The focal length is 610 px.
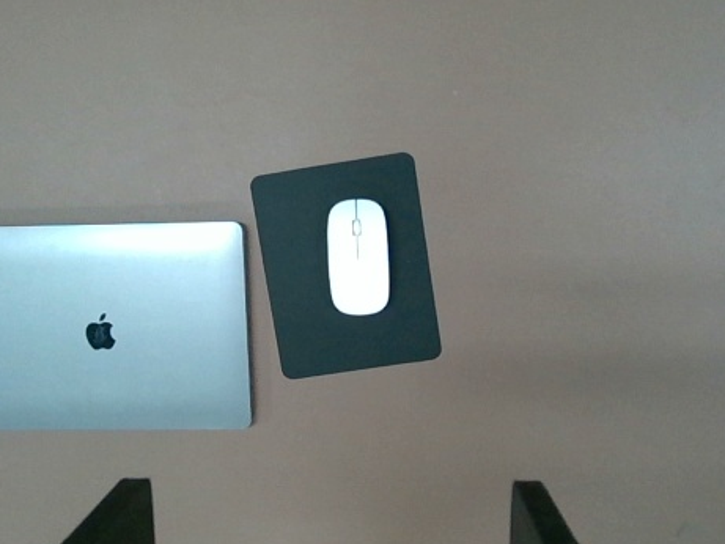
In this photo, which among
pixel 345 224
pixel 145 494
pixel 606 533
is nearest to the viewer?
pixel 145 494

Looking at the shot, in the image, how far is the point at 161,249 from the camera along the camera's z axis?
0.61 metres

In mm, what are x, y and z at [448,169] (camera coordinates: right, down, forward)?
(85, -101, 601)

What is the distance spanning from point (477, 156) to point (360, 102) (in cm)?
12.5

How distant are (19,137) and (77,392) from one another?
26.3 cm

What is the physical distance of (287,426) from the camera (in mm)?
627

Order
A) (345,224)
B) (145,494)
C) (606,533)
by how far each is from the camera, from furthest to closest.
1. (606,533)
2. (345,224)
3. (145,494)

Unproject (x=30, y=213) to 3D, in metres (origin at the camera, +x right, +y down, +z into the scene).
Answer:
(-0.335, -0.059, 0.617)

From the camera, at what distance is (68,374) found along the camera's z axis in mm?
622

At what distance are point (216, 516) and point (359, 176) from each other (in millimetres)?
384

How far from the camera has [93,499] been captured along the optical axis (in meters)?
0.64

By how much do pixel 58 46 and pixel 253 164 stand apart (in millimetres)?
224

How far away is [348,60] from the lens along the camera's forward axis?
1.953 ft

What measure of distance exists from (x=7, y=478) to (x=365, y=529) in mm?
383

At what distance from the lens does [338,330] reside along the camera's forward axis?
0.61m

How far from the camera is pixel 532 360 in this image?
0.61 meters

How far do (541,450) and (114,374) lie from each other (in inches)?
17.51

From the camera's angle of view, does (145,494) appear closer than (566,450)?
Yes

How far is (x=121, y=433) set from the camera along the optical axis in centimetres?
63.3

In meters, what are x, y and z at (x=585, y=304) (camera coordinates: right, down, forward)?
(0.224, 0.033, 0.608)

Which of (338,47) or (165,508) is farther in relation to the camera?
(165,508)

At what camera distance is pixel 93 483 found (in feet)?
2.09

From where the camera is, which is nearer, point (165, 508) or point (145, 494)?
point (145, 494)
